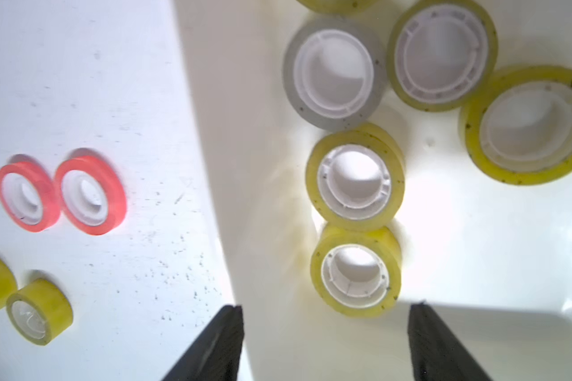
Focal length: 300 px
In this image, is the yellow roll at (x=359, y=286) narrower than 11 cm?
yes
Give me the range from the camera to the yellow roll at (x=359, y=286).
168 mm
